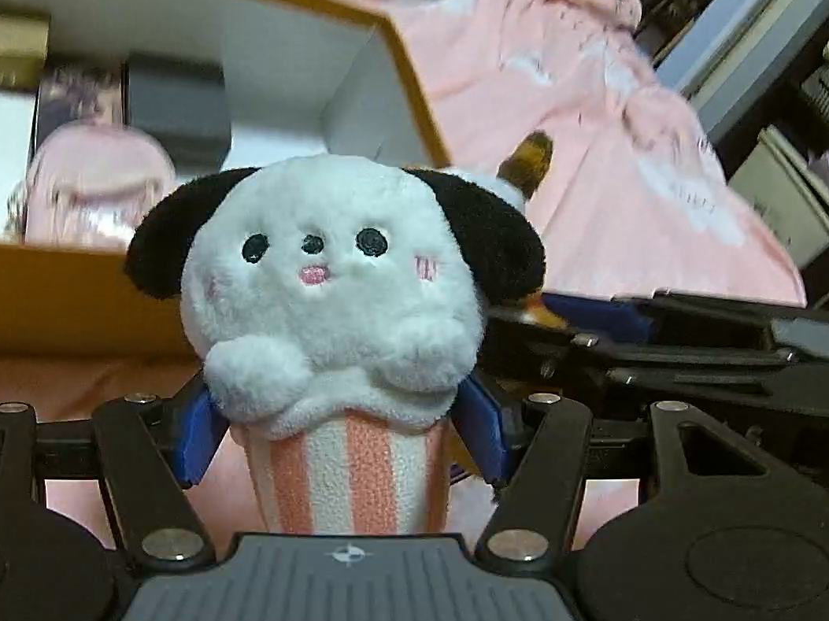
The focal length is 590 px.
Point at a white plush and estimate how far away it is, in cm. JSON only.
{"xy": [298, 338], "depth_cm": 11.9}
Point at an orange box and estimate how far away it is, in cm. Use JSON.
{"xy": [316, 71], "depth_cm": 43.8}
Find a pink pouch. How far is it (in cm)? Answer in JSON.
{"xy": [93, 181], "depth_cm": 27.7}
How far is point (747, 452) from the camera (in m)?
0.071
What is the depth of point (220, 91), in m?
0.397
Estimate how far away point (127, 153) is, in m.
0.308
